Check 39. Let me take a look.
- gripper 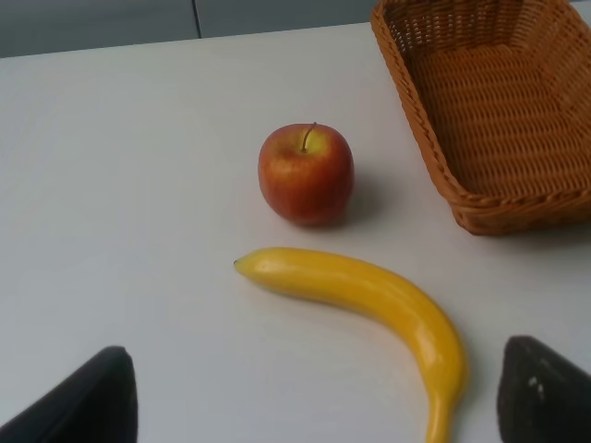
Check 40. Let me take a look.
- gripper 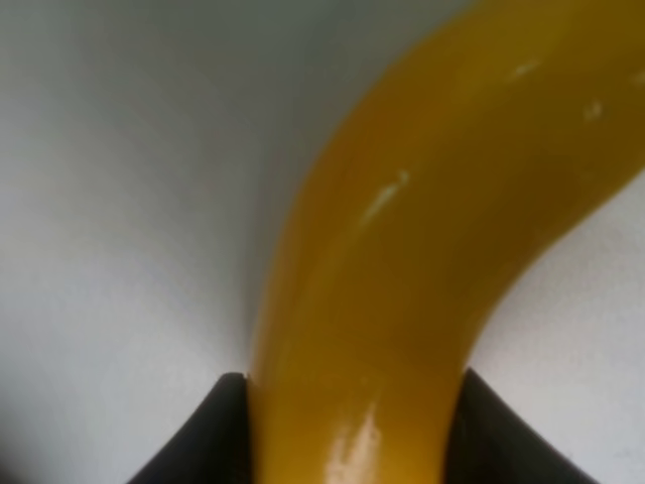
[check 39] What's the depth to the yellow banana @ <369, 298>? 16.1 in
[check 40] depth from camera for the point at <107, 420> 5.6 in
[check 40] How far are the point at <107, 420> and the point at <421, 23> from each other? 4.3 in
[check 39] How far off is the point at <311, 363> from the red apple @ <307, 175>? 5.5 in
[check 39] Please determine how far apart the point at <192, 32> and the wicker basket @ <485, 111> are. 15.4 in
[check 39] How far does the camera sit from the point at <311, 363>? 15.9 in
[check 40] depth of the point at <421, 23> 4.0 in
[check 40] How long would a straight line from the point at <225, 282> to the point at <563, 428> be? 3.0 in
